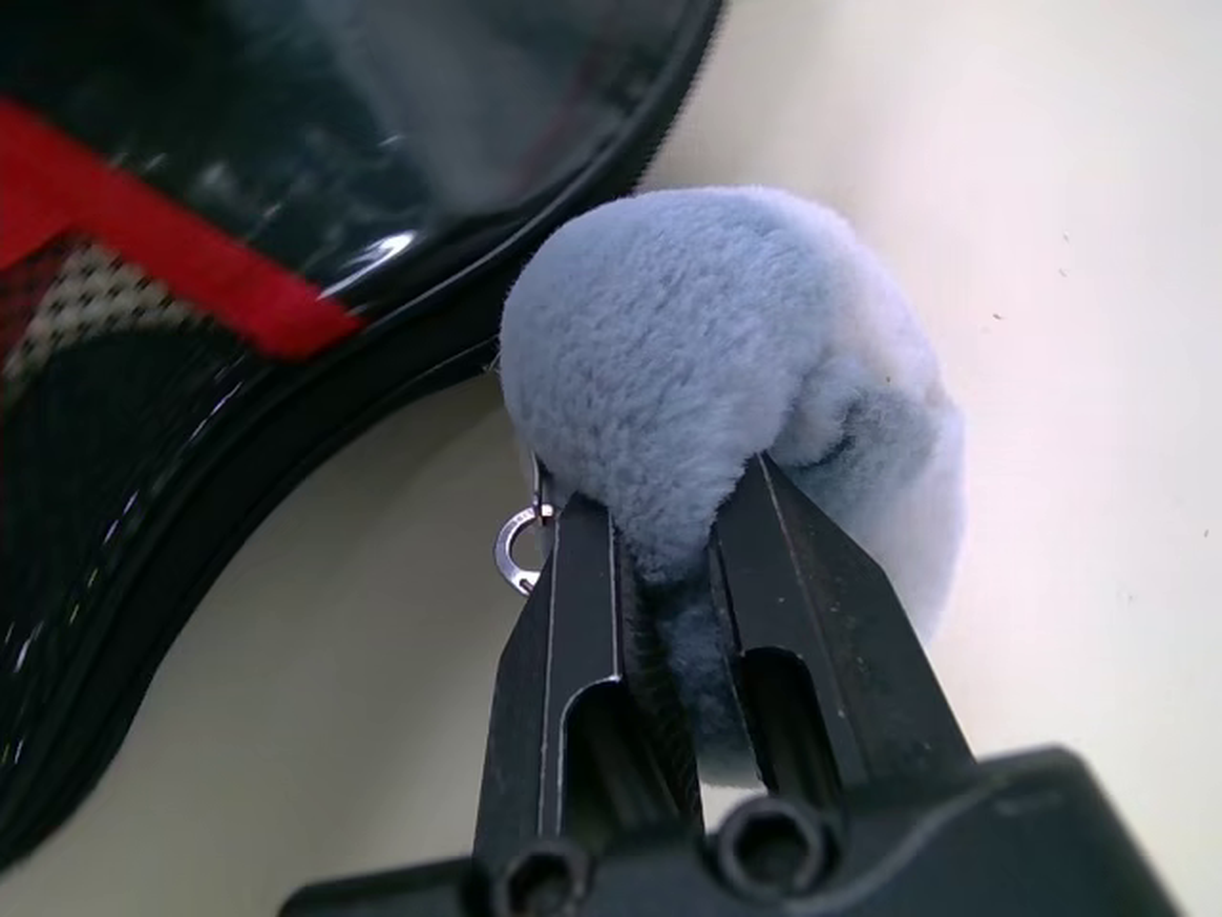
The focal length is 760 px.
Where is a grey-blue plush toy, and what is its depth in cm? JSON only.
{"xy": [726, 381], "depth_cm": 7.7}
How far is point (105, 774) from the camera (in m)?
0.12
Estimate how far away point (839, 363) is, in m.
0.09
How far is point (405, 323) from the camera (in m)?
0.12
